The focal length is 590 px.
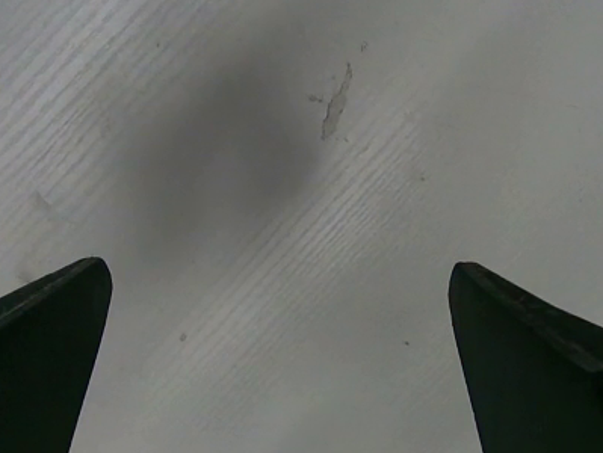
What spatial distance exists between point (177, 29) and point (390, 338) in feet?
0.489

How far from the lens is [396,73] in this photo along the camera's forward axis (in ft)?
0.714

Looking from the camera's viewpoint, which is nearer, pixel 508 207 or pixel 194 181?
pixel 194 181

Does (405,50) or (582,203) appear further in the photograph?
(582,203)

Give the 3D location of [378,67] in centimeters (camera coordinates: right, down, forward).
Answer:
(2.8, -5.9, 21.6)

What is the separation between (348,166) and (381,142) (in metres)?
0.016

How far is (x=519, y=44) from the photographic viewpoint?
22.2 cm

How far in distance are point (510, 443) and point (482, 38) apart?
0.519ft

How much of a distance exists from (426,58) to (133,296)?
0.469 feet

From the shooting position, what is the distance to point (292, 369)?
0.247m

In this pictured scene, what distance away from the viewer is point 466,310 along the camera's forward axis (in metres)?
0.138

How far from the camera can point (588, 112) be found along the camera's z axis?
0.771 ft

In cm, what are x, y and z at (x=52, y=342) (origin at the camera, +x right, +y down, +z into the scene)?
(-5.0, 2.3, 11.9)

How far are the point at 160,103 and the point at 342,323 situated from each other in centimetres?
11.3

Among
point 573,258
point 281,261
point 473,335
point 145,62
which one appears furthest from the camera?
point 573,258

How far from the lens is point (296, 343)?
24.4 cm

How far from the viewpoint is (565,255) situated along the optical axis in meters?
0.253

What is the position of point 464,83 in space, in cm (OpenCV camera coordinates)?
(6.2, -5.4, 22.3)

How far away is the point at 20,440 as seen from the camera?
10.6cm

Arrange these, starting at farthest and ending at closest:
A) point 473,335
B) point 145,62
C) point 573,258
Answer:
point 573,258 → point 145,62 → point 473,335

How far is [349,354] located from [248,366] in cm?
4.3

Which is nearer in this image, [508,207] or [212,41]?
[212,41]

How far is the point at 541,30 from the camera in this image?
222mm
